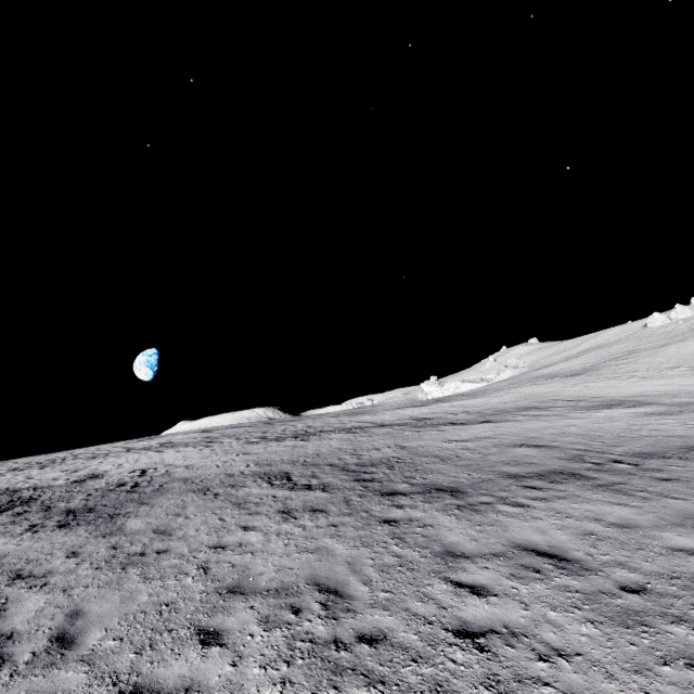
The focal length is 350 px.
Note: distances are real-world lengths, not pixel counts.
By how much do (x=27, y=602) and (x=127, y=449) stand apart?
37.2 meters

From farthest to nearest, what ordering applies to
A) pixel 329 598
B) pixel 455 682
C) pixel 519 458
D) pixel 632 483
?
pixel 519 458
pixel 632 483
pixel 329 598
pixel 455 682

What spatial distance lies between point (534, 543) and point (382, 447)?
12119 mm

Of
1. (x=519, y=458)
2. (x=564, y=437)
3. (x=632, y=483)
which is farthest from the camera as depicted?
(x=564, y=437)

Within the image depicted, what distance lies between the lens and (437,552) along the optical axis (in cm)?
698

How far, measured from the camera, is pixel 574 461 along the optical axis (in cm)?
1264

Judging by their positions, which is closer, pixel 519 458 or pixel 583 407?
pixel 519 458

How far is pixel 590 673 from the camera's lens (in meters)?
3.95

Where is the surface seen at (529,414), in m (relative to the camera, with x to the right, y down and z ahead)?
(12.76, 4.73, 24.23)

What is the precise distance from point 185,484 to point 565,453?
1577 centimetres

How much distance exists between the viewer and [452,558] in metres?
6.68

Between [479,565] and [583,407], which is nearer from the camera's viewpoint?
[479,565]

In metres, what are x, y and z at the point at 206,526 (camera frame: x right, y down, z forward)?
(-3.86, 4.93, 9.54)

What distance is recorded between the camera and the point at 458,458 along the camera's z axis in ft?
48.4

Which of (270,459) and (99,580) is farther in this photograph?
(270,459)

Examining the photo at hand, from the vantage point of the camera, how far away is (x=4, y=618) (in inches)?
236

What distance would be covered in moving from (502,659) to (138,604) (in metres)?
5.86

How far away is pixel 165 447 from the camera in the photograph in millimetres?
33938

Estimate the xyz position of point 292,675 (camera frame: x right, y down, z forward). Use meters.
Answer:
(-0.67, 4.01, 4.24)

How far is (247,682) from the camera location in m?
4.19

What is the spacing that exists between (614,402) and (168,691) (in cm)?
2899

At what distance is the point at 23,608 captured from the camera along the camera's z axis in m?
6.25

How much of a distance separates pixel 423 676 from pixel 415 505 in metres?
5.70
